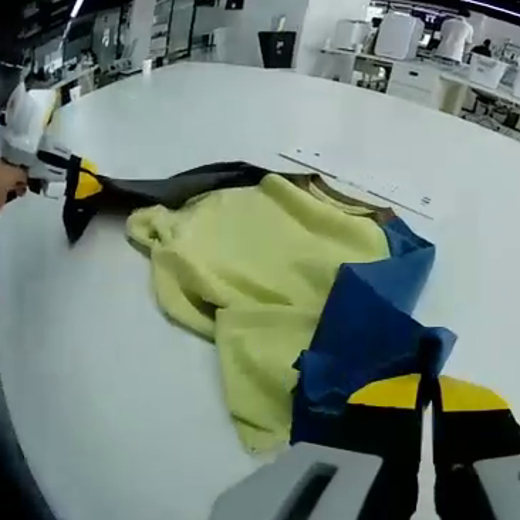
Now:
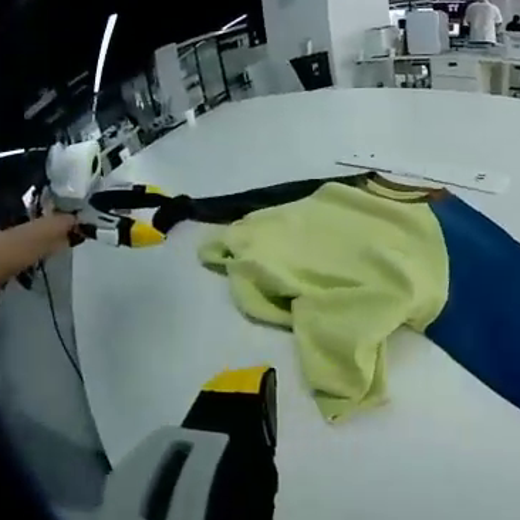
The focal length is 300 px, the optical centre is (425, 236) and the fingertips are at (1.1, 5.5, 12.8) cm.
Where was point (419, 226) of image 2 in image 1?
[364, 246]
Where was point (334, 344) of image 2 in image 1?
[259, 367]
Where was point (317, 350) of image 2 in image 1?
[240, 370]
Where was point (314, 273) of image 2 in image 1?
[245, 281]
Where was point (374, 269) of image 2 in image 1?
[309, 288]
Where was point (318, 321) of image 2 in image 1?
[244, 339]
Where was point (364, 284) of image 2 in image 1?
[297, 305]
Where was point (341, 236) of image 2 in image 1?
[279, 243]
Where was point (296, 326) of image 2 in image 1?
[219, 339]
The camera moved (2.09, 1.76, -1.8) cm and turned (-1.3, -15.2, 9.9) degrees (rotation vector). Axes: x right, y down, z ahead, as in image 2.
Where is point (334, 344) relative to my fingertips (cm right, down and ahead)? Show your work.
In image 1: (259, 367)
Lens distortion: too large to triangulate
Estimated depth ≈ 20.5 cm
Right of the camera ≈ -6.7 cm
Down from the camera ≈ 8.0 cm
From the fingertips = (right, down, depth) - fingertips = (-6.7, 8.0, 20.5) - (1.1, 5.5, 12.8) = (-7.8, 2.5, 7.7) cm
If I closed now, would that point be between the fingertips? no
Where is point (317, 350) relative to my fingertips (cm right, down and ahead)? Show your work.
In image 1: (240, 370)
Lens distortion: too large to triangulate
Estimated depth ≈ 20.8 cm
Right of the camera ≈ -8.3 cm
Down from the camera ≈ 8.7 cm
From the fingertips = (right, down, depth) - fingertips = (-8.3, 8.7, 20.8) - (1.1, 5.5, 12.8) = (-9.4, 3.2, 8.0) cm
If I closed now, would that point be between the fingertips? no
